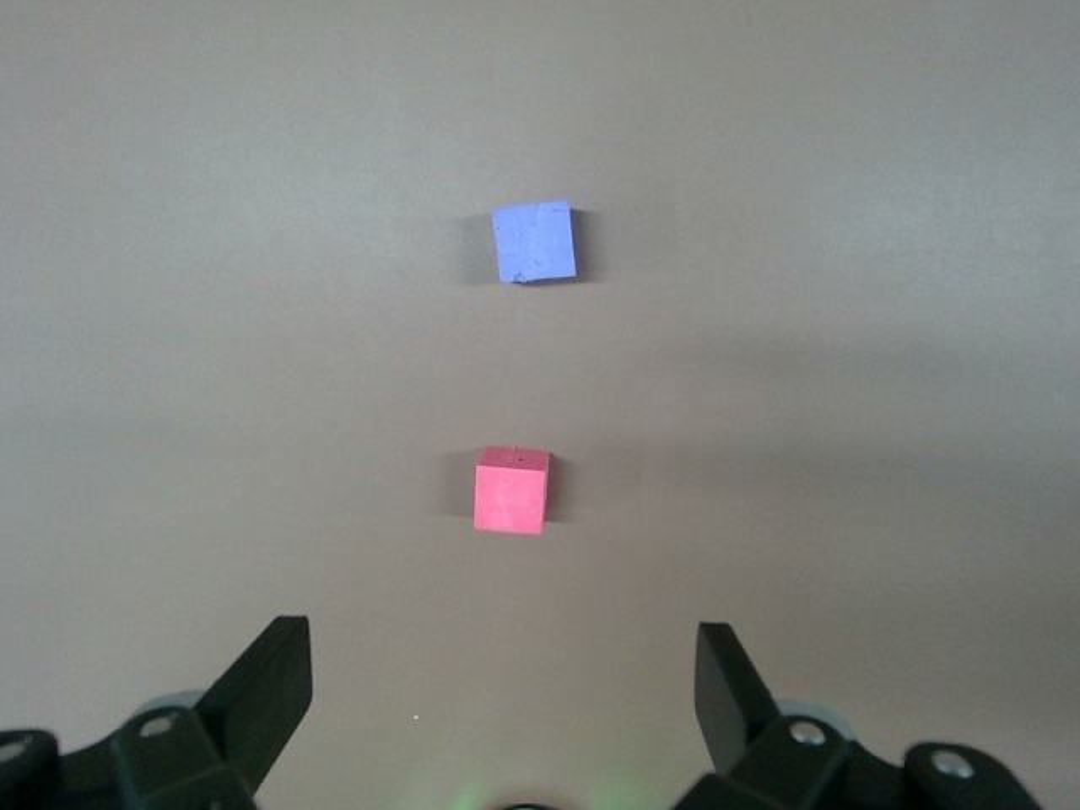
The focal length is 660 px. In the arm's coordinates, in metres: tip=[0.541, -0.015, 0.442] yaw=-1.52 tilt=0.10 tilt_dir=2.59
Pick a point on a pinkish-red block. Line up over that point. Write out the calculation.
Pinkish-red block: at (512, 473)
Where the gripper would land: (562, 396)
Gap right in the image ≈ -0.043 m
Gap up in the image ≈ -0.058 m
Image right, in the arm's axes = (cos(yaw), sin(yaw)) = (cos(-1.52), sin(-1.52)) = (0.051, -0.999)
Image up, in the arm's axes = (-sin(yaw), cos(yaw)) = (0.999, 0.051)
Move = gap right × image right + gap up × image up = -0.043 × (0.051, -0.999) + (-0.058) × (0.999, 0.051) = (-0.060, 0.040) m
Target = tip + move = (0.541, -0.015) + (-0.060, 0.040) = (0.481, 0.025) m
Distance to move = √((-0.060)² + 0.040²) = 0.072 m
Lined up before moving (within 0.02 m)? 0.072 ≥ 0.02, so no
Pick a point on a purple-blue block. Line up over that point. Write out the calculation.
Purple-blue block: at (534, 235)
Where the gripper would land: (562, 396)
Gap right in the image ≈ -0.019 m
Gap up in the image ≈ 0.139 m
Image right, in the arm's axes = (cos(yaw), sin(yaw)) = (cos(-1.52), sin(-1.52)) = (0.051, -0.999)
Image up, in the arm's axes = (-sin(yaw), cos(yaw)) = (0.999, 0.051)
Move = gap right × image right + gap up × image up = -0.019 × (0.051, -0.999) + 0.139 × (0.999, 0.051) = (0.138, 0.026) m
Target = tip + move = (0.541, -0.015) + (0.138, 0.026) = (0.679, 0.011) m
Distance to move = √(0.138² + 0.026²) = 0.140 m
Lined up before moving (within 0.02 m)? 0.140 ≥ 0.02, so no
